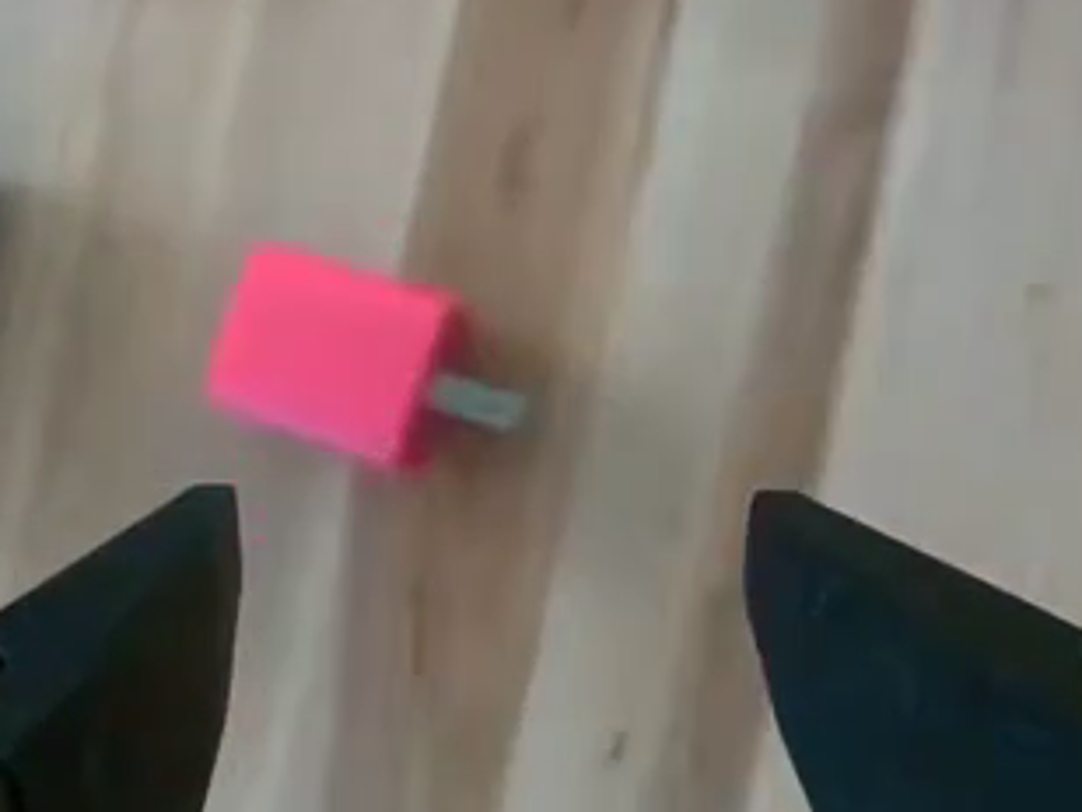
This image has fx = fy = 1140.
[request] Quick check: width of the pink block located at (334, 341)?
[A] 1.5 in
[B] 0.3 in
[C] 0.5 in
[D] 0.9 in
[reply] [A] 1.5 in
